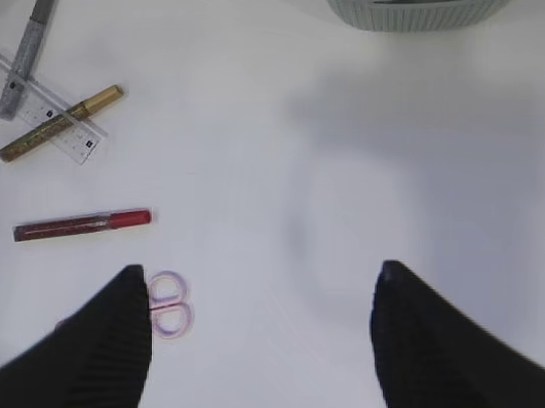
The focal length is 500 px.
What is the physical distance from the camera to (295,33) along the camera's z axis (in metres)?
0.424

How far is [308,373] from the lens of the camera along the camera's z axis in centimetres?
40.3

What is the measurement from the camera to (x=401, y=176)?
1.304ft

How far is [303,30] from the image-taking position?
42.3 centimetres

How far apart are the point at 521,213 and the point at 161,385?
31.4cm

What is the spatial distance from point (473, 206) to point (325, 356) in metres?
0.161

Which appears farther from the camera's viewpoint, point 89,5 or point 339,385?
point 89,5

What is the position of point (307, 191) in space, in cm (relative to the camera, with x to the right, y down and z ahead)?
(2.9, -1.1, 41.3)

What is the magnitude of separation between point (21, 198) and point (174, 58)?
0.195m

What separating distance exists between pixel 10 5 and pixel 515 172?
48.7 centimetres

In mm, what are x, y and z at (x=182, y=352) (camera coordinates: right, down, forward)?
(-75, 122, 426)

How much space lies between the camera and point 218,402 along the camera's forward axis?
0.417m

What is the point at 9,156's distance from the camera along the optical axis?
46.6cm

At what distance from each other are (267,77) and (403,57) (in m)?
0.113

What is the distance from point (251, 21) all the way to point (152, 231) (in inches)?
8.03

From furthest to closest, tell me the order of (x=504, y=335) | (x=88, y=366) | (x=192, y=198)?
(x=192, y=198) → (x=504, y=335) → (x=88, y=366)

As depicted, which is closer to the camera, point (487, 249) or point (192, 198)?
point (487, 249)

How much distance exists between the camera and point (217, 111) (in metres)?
0.435

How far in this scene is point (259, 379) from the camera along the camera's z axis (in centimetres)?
41.1

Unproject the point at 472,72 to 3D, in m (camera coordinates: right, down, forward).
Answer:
(0.155, -0.103, 0.391)

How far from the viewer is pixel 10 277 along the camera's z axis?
466mm

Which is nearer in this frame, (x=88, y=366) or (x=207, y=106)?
(x=88, y=366)

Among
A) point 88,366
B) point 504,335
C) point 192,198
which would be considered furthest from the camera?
point 192,198
